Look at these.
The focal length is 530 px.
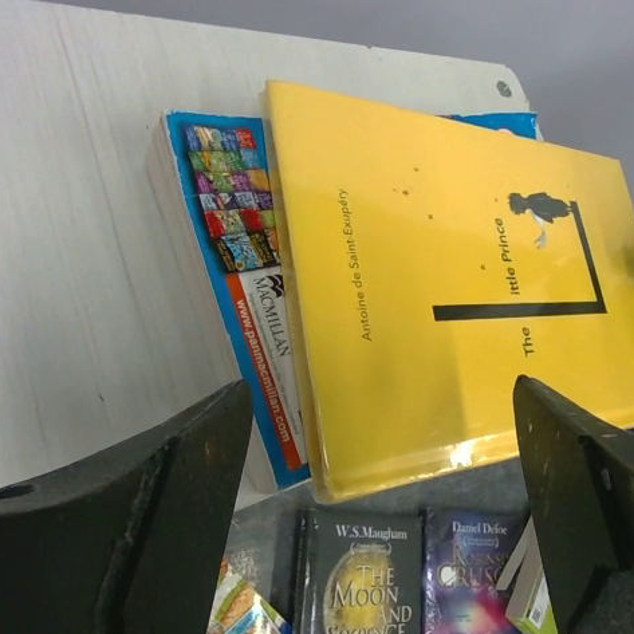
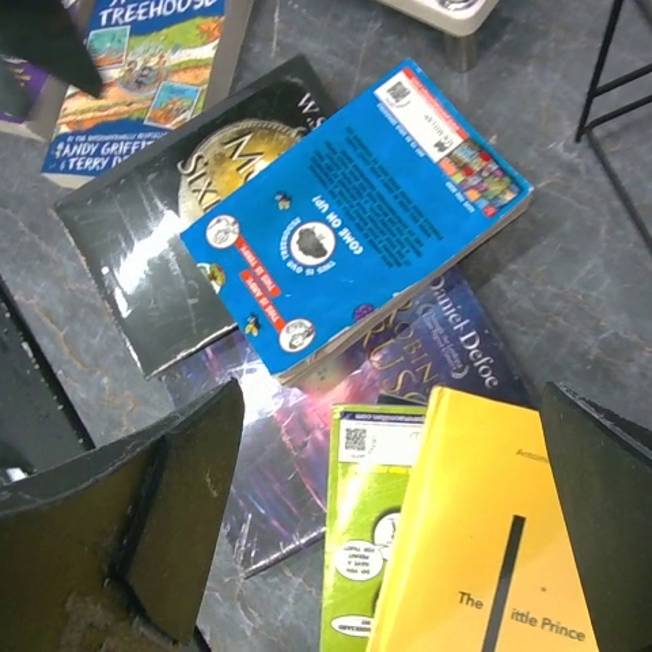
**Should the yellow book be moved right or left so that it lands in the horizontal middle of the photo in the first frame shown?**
left

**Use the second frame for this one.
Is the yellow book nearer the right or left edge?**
right

